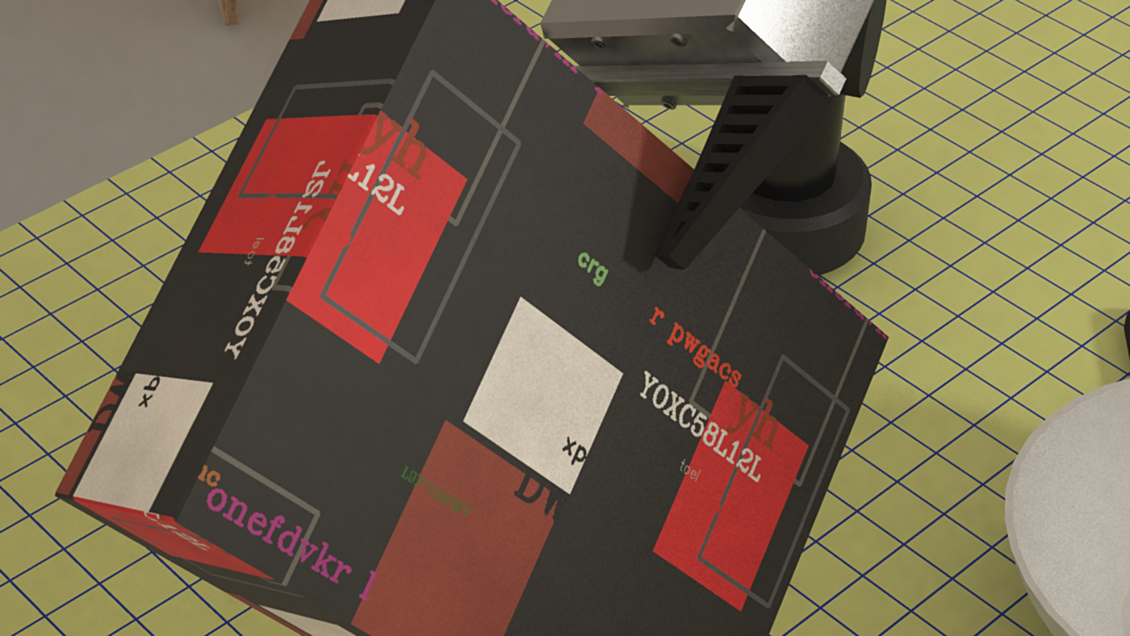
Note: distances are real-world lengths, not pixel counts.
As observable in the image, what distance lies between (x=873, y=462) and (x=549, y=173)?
36.3cm

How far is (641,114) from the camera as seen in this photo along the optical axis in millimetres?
1085

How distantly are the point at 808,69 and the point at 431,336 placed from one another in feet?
0.417

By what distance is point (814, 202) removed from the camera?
3.204ft

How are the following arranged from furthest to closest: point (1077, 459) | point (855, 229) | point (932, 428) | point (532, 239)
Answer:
point (855, 229)
point (932, 428)
point (1077, 459)
point (532, 239)

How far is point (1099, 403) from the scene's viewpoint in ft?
2.808

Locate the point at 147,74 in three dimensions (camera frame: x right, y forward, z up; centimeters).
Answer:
(-42.3, 224.7, 24.7)

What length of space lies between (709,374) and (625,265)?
0.045 metres

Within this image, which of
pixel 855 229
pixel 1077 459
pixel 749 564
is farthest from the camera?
pixel 855 229

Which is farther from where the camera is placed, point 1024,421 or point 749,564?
point 1024,421

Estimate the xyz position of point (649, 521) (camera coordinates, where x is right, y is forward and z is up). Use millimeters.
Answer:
(23, 608, -56)

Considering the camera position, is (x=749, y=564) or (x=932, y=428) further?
(x=932, y=428)

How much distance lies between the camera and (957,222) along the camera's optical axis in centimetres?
102.3

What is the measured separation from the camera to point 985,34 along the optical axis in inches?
44.90

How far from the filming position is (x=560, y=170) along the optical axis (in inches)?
22.92

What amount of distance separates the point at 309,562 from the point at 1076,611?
0.391 metres

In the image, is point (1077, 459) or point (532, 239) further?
point (1077, 459)

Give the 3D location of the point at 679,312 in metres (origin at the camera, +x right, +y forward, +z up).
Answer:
(0.032, 0.612, 0.001)

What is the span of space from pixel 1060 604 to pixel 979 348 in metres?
0.165

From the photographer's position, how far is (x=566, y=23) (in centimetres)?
65.3

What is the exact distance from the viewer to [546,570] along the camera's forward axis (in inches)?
23.02

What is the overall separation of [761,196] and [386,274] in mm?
454

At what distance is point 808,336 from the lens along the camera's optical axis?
0.647 metres
